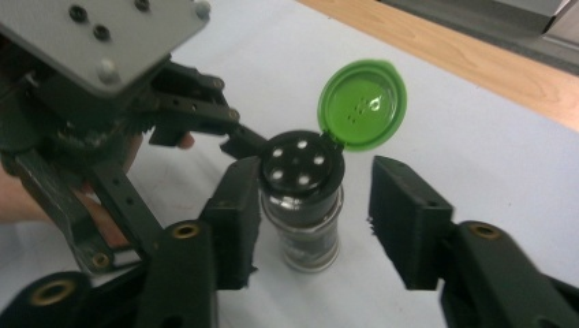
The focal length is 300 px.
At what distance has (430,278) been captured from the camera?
7.6 centimetres

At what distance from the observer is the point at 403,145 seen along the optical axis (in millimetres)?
254

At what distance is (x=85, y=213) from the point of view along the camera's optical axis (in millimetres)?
115

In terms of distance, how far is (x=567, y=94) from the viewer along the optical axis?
0.29 m

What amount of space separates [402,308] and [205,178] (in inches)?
7.03

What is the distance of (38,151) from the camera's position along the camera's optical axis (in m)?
0.11

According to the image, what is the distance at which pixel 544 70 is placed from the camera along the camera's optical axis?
0.32m

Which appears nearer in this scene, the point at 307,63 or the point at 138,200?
the point at 138,200

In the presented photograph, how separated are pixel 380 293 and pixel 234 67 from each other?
0.899ft

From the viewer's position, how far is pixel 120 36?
9.0 cm

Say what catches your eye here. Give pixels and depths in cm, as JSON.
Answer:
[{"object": "shaker", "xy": [305, 219], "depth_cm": 13.3}, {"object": "green lid", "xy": [362, 104], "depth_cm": 13.2}]

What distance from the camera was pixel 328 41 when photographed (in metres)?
0.35

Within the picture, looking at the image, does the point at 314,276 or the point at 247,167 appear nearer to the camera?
the point at 247,167

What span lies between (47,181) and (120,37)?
0.06m

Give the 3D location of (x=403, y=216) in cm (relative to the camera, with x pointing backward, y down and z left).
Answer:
(-7.9, 1.4, -3.0)

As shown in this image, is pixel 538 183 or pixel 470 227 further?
pixel 538 183

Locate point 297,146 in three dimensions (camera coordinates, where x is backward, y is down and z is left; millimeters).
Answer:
(-130, -7, -4)

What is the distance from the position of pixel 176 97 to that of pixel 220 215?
107 mm
